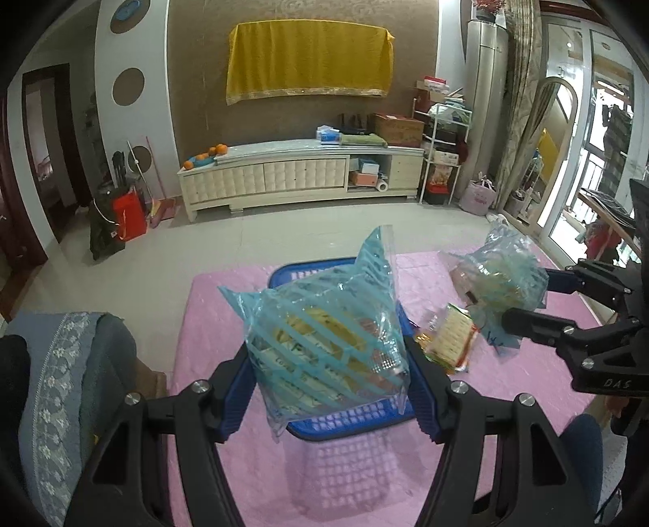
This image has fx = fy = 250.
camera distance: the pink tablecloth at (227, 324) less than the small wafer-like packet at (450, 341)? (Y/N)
N
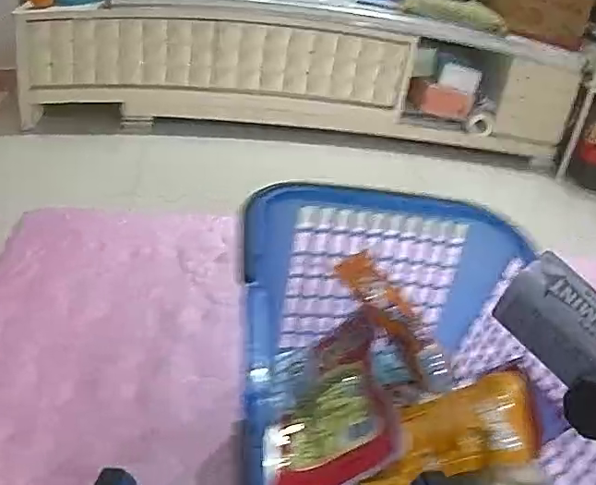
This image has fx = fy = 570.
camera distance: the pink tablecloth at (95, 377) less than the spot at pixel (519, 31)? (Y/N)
Y
